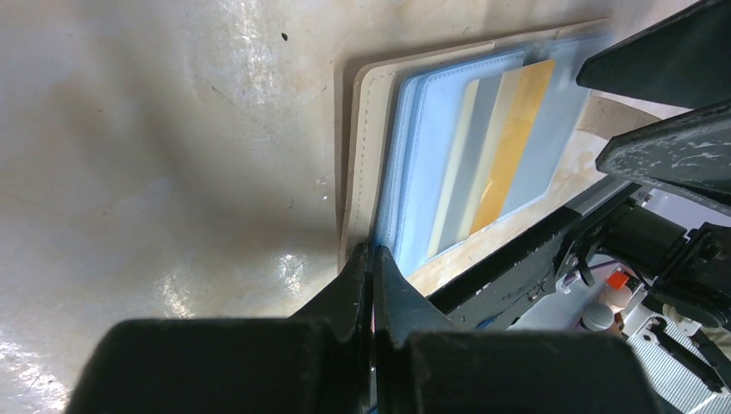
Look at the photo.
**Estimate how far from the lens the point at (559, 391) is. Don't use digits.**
Three centimetres

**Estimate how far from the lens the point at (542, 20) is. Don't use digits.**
Fifteen centimetres

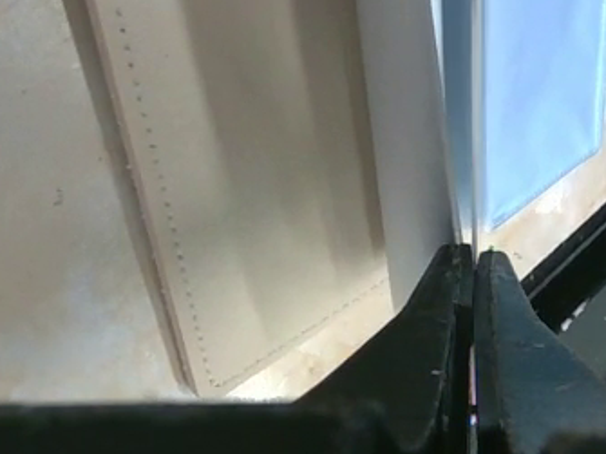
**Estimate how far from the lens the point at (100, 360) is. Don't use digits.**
Sixteen centimetres

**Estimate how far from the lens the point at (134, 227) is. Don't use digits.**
Fifteen centimetres

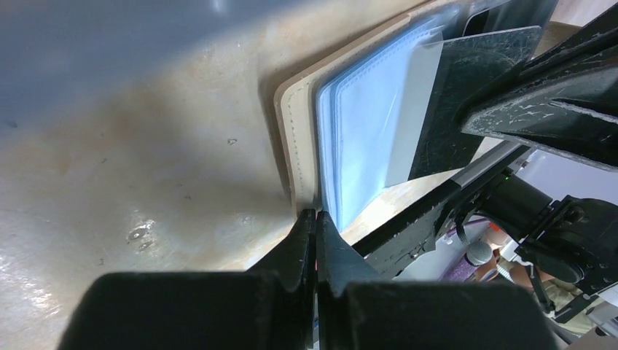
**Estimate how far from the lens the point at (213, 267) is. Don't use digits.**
Thirteen centimetres

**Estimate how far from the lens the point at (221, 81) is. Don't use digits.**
Eight centimetres

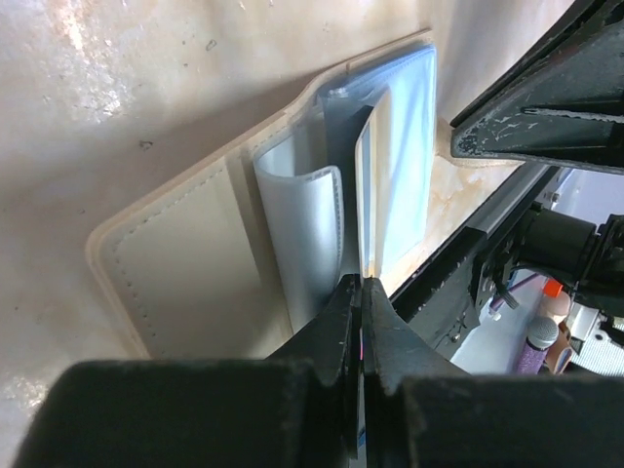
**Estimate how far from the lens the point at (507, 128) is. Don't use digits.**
Eighteen centimetres

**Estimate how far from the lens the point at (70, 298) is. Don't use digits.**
Ten centimetres

